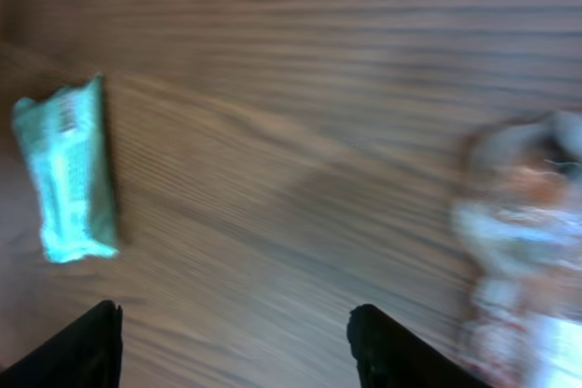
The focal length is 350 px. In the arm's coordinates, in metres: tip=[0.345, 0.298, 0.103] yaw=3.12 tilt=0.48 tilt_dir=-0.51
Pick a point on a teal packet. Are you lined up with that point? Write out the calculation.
Teal packet: at (57, 124)
Spot straight below the gripper: (330, 217)
Error right in the image ~ -0.187 m
Error up in the image ~ 0.048 m
Image right, in the arm's axes = (cos(yaw), sin(yaw)) = (cos(3.12), sin(3.12)) = (-1.000, 0.022)
Image up, in the arm's axes = (-sin(yaw), cos(yaw)) = (-0.022, -1.000)
Move = error right * image right + error up * image up = -0.187 * (-1.000, 0.022) + 0.048 * (-0.022, -1.000) = (0.186, -0.052) m
Goal = tip + move = (0.345, 0.298) + (0.186, -0.052) = (0.531, 0.246) m
Length of the move = sqrt(0.186**2 + (-0.052)**2) = 0.193 m
Lined up (within 0.02 m)? 0.193 >= 0.02, so no
